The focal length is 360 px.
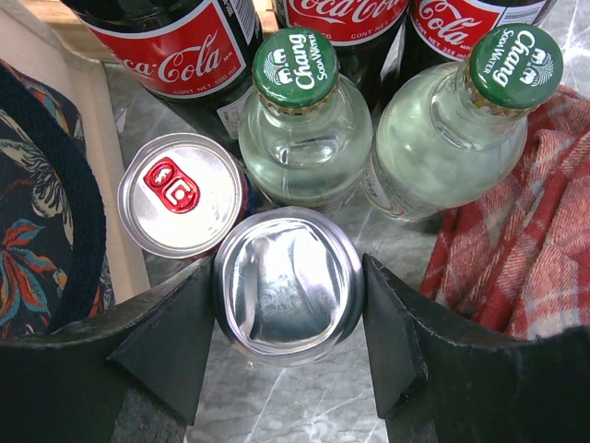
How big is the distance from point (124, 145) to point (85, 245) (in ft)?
0.533

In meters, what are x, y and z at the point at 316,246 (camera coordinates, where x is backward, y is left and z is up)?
(-0.127, -0.005, -0.010)

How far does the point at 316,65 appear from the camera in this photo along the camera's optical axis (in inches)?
4.33

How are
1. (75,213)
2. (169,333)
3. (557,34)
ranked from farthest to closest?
1. (557,34)
2. (75,213)
3. (169,333)

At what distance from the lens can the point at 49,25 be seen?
253 mm

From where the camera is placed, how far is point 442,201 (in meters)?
0.171

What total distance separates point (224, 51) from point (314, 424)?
24.5cm

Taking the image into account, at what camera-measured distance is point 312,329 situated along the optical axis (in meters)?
0.125

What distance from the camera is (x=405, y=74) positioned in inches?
8.11

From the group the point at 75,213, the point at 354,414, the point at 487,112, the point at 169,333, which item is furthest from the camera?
the point at 354,414

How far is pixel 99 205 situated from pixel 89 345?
0.114 metres

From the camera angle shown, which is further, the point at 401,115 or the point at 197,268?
the point at 401,115

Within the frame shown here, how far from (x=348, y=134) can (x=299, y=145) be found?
0.023 metres

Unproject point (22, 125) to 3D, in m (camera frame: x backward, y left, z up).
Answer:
(-0.144, 0.112, 0.038)

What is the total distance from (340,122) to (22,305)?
153mm

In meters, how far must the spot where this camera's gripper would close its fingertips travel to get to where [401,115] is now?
0.080

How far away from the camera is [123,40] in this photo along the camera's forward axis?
11.9 centimetres

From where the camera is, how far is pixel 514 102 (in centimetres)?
10.7

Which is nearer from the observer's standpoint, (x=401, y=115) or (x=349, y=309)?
(x=349, y=309)

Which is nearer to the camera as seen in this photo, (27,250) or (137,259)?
(27,250)

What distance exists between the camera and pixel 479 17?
0.140 m

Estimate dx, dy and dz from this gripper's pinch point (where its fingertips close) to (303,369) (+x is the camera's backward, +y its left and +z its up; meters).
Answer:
(-0.114, -0.006, -0.090)

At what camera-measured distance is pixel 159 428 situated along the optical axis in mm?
92

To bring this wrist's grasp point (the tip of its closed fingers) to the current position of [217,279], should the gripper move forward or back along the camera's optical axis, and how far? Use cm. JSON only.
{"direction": "back", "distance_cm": 1.9}

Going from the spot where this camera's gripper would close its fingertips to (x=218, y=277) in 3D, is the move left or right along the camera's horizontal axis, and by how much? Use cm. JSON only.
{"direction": "left", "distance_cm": 2.5}

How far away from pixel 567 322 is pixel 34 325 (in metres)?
0.290

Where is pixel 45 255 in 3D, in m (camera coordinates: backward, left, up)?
(-0.173, 0.123, -0.017)
